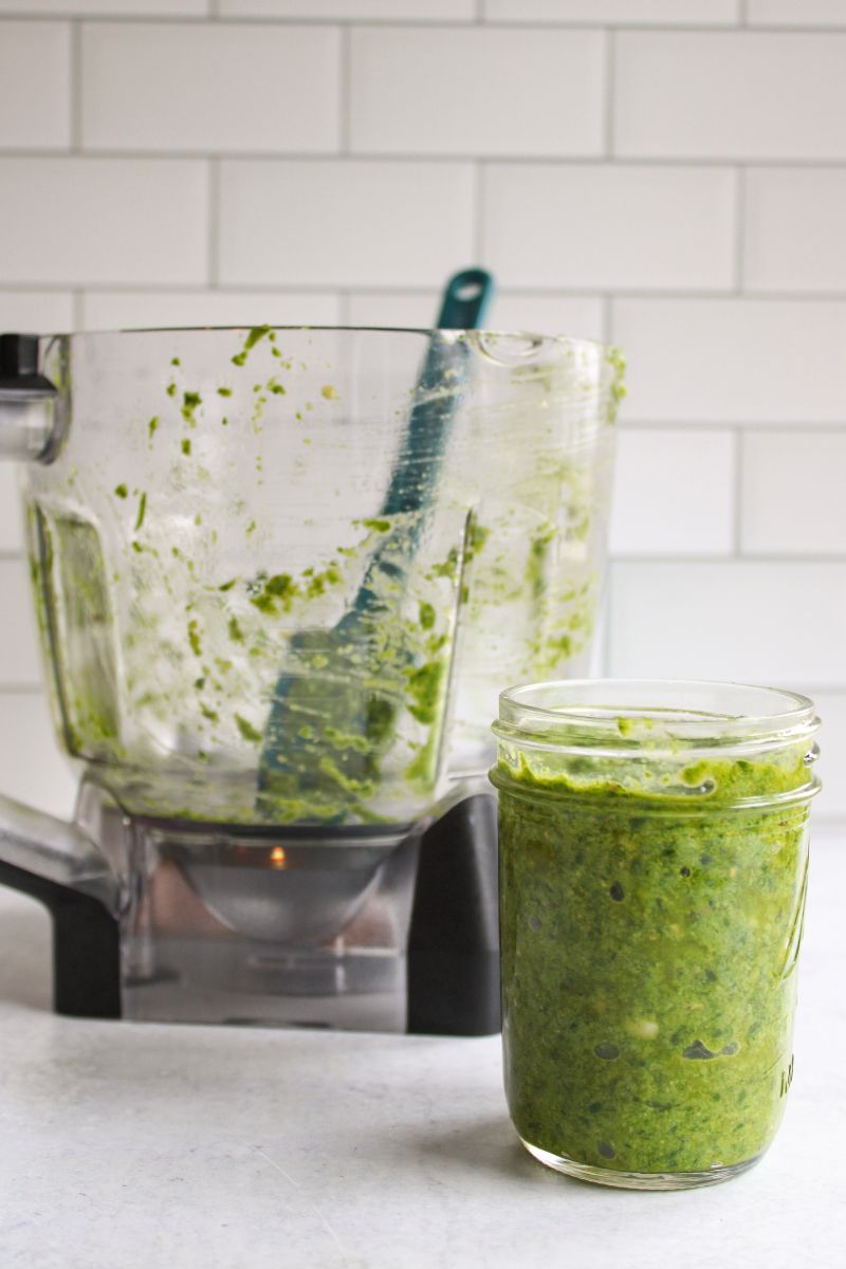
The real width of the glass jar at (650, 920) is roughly 8.5 centimetres.
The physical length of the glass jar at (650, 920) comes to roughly 14.5 centimetres.
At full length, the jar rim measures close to 9.4 centimetres.
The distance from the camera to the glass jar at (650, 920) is 58.5 centimetres.
